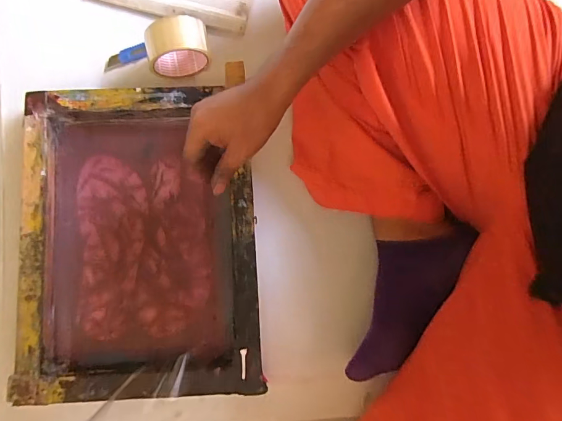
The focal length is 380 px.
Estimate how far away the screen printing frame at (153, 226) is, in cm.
51.6
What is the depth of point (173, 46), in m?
0.525
